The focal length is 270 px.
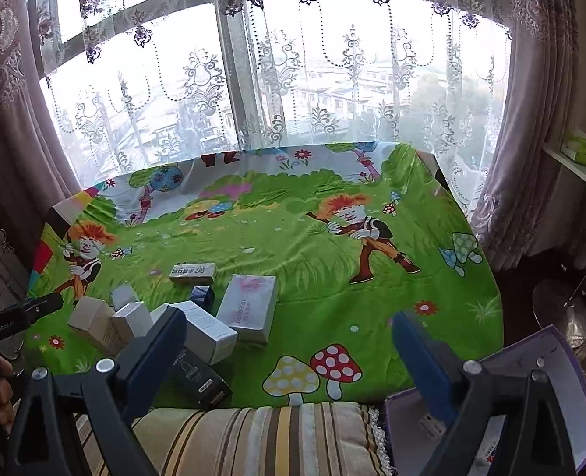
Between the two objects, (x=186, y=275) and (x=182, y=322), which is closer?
(x=182, y=322)

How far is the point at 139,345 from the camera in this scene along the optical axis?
79 millimetres

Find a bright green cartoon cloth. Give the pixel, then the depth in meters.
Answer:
(330,312), 0.354 meters

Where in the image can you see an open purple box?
(572, 403)

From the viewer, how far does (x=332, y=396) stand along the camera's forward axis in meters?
0.262

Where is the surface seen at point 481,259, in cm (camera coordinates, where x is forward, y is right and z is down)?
(34.8, 29.7, 3.4)

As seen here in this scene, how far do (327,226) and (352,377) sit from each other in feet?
0.966

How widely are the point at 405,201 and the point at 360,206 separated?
0.097 metres

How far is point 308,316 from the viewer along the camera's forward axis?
0.354 m

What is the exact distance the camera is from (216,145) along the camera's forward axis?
0.783m

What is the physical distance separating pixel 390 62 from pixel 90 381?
2.804 feet

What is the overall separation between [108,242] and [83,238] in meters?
0.068

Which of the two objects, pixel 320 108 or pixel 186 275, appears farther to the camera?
pixel 320 108

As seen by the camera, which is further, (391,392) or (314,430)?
(391,392)

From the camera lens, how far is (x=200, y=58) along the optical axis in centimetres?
60.6

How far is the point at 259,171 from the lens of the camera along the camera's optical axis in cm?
68.3

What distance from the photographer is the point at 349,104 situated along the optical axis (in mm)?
695

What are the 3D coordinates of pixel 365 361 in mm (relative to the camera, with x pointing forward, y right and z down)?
(291, 87, 148)

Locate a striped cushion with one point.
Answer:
[269,456]

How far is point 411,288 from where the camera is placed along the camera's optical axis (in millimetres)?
368
